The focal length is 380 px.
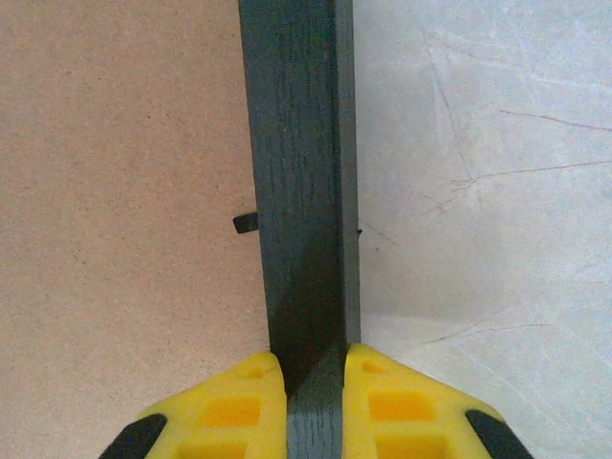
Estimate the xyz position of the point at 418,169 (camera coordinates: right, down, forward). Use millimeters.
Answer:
(29, -15, 93)

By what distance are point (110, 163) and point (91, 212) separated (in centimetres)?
2.0

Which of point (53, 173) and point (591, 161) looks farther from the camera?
point (53, 173)

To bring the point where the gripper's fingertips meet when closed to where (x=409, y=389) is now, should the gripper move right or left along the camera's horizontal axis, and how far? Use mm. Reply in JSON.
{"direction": "right", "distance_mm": 19}

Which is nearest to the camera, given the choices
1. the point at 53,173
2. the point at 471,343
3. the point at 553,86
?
the point at 553,86

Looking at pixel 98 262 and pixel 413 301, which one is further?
pixel 98 262

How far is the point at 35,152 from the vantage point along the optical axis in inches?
4.84

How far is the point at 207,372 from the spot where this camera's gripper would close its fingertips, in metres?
0.051

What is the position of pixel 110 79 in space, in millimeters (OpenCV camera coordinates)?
(-56, -44, 108)

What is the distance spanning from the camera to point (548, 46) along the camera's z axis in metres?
0.079

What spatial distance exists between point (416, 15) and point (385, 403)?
0.083 metres

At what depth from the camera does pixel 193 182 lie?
0.110 meters

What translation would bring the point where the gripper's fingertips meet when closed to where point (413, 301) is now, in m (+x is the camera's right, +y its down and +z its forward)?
(0.029, -0.016, 0.010)

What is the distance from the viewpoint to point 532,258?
0.301ft

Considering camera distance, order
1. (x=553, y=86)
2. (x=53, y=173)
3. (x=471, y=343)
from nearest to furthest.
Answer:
(x=553, y=86) → (x=471, y=343) → (x=53, y=173)

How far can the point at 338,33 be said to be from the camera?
0.073 meters

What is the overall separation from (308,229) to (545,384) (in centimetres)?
7.8

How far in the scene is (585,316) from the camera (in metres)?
0.092

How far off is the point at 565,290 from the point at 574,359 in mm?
19

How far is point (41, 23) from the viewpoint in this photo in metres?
0.109

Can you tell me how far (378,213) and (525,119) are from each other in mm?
40

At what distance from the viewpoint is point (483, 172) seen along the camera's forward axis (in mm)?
89

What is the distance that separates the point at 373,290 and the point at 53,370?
135 millimetres

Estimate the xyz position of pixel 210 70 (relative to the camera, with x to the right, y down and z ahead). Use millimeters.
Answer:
(-24, -43, 100)

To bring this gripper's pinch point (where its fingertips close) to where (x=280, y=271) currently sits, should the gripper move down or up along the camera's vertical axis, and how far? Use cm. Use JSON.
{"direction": "up", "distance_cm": 2.6}

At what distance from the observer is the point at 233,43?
97 mm

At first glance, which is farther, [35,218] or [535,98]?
[35,218]
